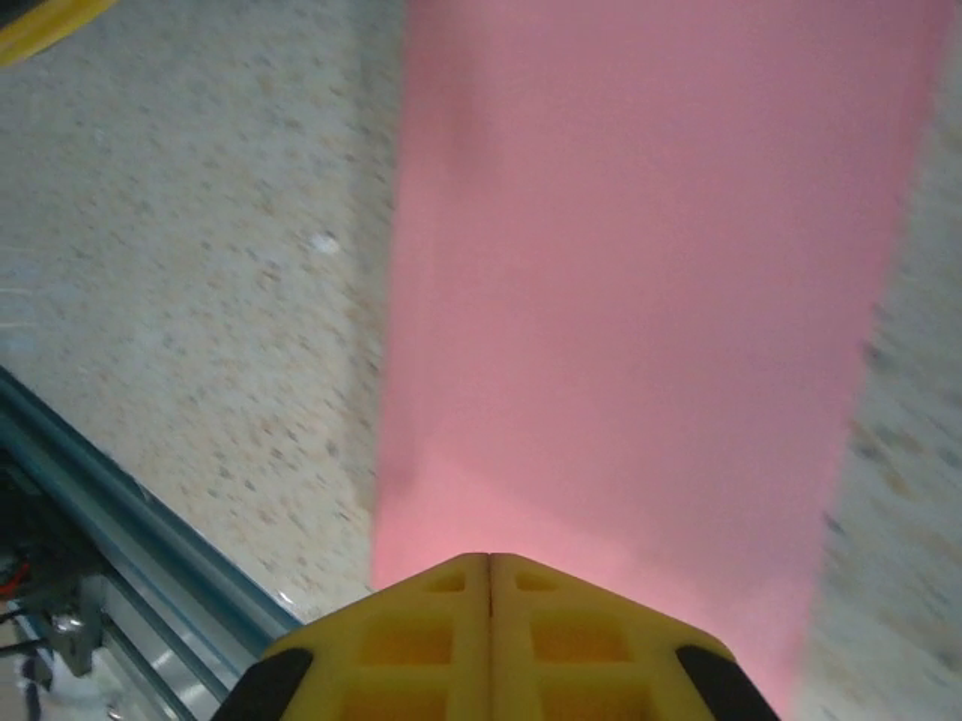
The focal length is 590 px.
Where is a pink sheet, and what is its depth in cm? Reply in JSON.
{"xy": [650, 191], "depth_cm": 11.0}
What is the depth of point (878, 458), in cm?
9.2
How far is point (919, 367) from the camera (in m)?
0.088
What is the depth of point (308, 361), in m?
0.175
